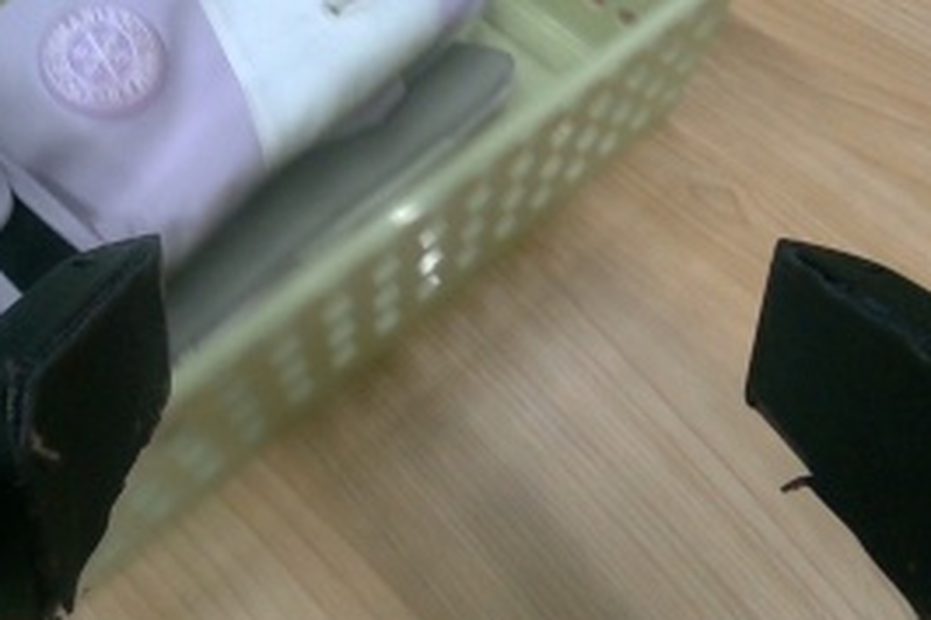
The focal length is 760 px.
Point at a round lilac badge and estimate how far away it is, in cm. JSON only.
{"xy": [103, 47], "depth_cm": 18.9}
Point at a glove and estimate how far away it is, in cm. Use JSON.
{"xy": [243, 12], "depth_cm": 20.4}
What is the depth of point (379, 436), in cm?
21.2
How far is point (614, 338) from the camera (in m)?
0.225
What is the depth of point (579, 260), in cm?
23.8
